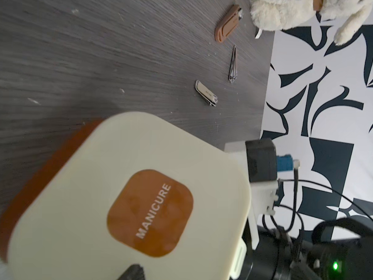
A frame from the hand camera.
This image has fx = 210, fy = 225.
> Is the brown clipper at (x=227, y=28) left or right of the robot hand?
Right.
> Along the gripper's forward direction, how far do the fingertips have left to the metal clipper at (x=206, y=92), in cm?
About 23.0 centimetres.
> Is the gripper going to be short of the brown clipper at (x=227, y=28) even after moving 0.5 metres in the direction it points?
No.
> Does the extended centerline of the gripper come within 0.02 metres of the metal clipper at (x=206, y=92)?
No.
